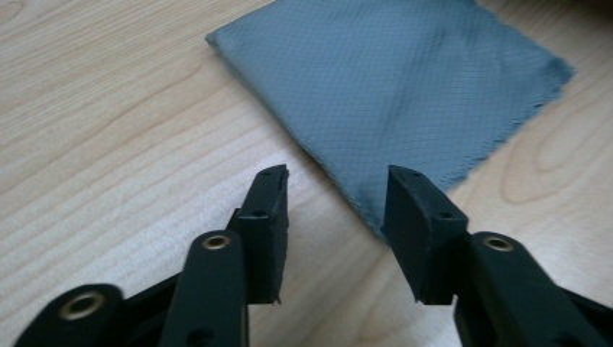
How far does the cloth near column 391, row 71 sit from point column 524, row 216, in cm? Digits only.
7.9
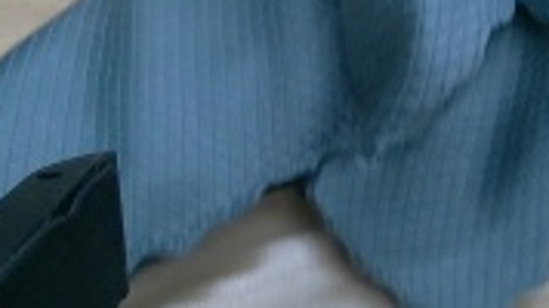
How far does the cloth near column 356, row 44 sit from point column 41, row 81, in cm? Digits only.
6.4
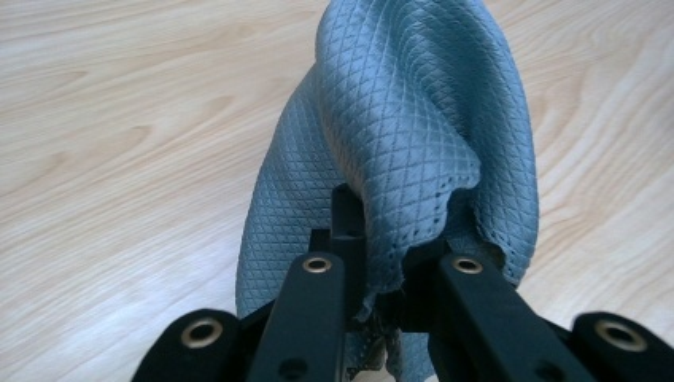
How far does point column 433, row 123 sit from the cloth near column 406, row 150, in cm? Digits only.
1.1
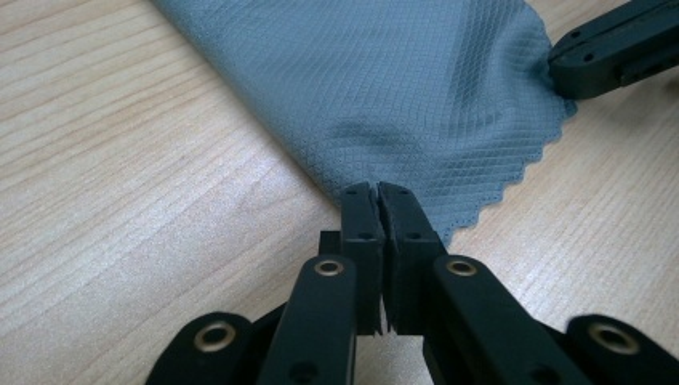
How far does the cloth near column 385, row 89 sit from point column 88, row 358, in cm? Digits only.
11.8
